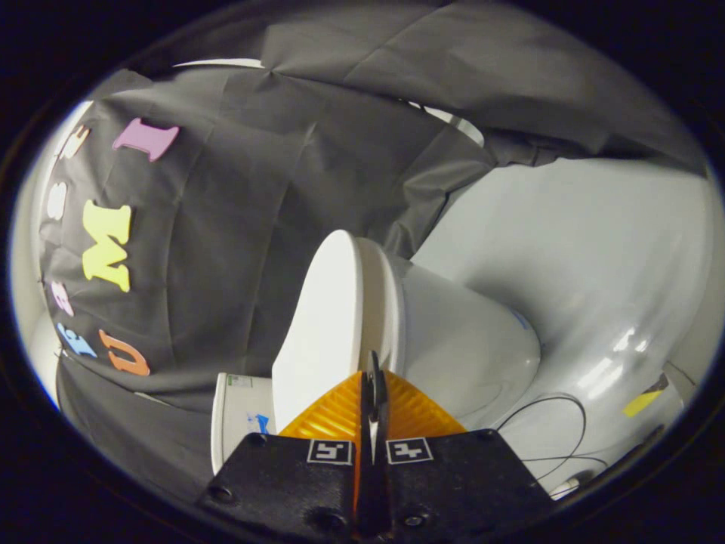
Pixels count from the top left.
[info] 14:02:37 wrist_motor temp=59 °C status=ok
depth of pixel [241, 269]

About 0.888 m

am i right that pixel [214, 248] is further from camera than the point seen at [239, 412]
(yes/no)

Yes

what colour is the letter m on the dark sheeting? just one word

yellow

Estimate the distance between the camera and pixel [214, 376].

About 1.023 m

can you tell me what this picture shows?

a fisheye view from a gripper facing a white toilet, with black sheeting behind it and colourful letters stuck on the left.

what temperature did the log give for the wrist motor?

the log gave 59 °C for the wrist motor.

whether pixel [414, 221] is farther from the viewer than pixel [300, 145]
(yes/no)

Yes

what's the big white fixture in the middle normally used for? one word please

toileting

